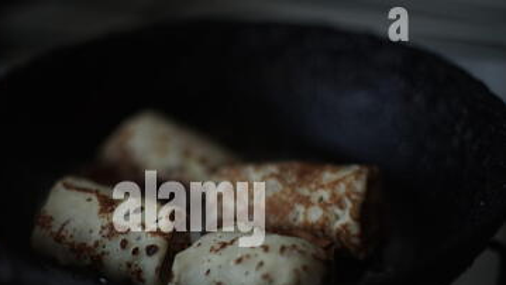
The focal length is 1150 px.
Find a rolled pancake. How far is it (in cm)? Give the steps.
Location: (317, 201)
Endpoints: (217, 171), (379, 219)
Size in the image = sqrt((379 - 217)^2 + (219 - 171)^2) = 169 px
Actual size: about 8.4 cm
Distance from the camera = focal length * actual size / size in the image = 1150 * 8.4 / 169 = 57.2 cm
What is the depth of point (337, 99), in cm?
64.0
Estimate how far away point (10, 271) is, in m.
0.471
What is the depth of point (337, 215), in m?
0.563
